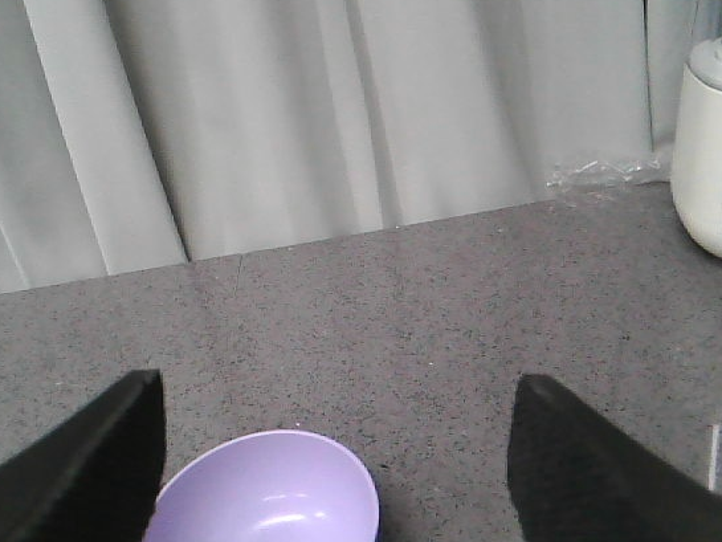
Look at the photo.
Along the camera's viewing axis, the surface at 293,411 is 0.519 m out.
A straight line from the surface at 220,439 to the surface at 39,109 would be 0.419 m long.
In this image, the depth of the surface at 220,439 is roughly 0.503 m.
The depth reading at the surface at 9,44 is 0.651 m.
